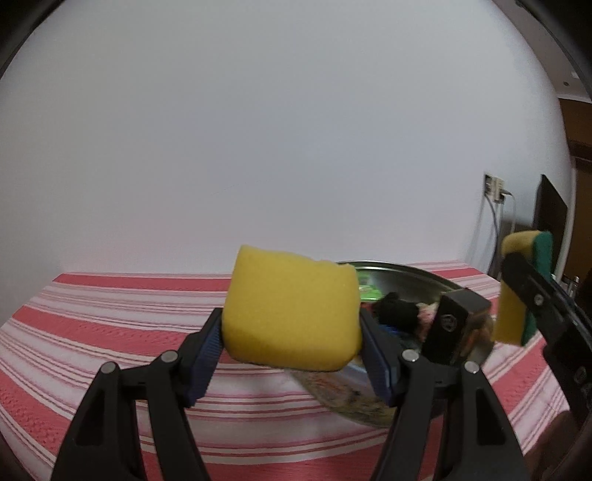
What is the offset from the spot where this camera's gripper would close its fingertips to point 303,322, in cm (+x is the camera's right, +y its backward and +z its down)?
(0.6, 3.6, -0.4)

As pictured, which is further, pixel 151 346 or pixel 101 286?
pixel 101 286

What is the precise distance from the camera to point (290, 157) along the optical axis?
39.4cm

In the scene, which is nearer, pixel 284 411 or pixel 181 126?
pixel 284 411

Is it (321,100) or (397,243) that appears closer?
(321,100)

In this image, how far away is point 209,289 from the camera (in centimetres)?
34.9

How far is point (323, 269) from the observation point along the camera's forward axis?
0.113 m

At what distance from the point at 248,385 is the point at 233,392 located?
1.6cm

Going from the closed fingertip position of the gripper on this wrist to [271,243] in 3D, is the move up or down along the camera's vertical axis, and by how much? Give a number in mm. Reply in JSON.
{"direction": "up", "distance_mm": 50}

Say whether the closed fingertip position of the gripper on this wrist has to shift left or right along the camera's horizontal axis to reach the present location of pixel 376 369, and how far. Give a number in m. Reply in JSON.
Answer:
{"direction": "right", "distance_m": 0.033}

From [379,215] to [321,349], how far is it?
44.2 cm

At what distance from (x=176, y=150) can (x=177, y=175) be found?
4.7 cm

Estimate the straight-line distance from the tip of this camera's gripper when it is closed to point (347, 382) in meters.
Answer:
0.076

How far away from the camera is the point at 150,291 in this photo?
1.050ft

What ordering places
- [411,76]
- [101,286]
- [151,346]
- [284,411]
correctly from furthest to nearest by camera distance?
[411,76] > [101,286] > [151,346] > [284,411]

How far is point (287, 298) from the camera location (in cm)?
10.1

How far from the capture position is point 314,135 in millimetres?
388

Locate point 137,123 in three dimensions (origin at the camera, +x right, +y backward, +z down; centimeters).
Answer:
(-29.4, -30.6, -24.3)

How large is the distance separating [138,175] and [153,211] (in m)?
0.078

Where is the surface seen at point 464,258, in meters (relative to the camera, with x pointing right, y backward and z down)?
(0.564, -0.581, 0.023)

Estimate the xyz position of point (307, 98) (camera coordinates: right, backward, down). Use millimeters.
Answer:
(30, -360, -290)

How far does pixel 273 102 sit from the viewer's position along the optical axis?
0.351 m

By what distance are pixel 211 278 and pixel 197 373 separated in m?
0.343

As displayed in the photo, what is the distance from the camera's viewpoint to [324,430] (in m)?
0.139

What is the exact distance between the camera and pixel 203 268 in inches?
16.76

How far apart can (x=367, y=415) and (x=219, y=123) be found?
0.456 metres

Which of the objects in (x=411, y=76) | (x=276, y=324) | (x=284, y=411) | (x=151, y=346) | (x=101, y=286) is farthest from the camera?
(x=411, y=76)
